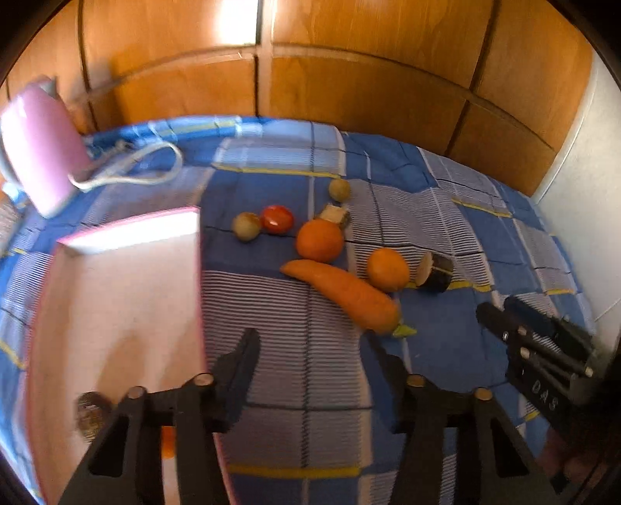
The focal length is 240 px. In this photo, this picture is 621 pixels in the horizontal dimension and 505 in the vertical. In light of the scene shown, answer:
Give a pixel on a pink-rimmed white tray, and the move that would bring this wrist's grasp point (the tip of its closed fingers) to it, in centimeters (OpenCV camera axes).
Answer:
(117,295), offset (-17.2, -1.2, 3.2)

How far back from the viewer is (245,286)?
0.190 meters

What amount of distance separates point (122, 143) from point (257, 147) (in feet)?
1.019

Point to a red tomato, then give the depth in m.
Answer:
(276,218), 0.217 m

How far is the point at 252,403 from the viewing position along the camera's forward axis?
13.8 cm

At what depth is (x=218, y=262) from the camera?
0.659 feet

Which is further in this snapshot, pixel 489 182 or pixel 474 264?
pixel 489 182

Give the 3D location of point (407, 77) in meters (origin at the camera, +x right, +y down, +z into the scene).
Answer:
(0.170, -0.332, 0.285)

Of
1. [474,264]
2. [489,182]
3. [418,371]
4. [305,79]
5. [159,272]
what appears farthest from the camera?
[489,182]

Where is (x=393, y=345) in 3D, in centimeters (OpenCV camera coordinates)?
(6.8, 6.0, 17.5)

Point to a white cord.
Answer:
[143,181]

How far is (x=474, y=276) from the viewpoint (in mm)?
224

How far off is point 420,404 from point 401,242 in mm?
201

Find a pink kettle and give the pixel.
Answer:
[39,159]

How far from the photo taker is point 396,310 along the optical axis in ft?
0.546

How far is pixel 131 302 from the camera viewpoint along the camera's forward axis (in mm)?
162

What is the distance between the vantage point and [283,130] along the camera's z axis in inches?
13.38

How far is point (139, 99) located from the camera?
27.5 centimetres

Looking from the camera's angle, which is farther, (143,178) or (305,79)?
(305,79)

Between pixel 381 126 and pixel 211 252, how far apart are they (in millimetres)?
375

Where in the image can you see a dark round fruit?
(90, 414)

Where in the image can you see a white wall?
[582, 194]

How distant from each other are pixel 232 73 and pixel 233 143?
14.1cm
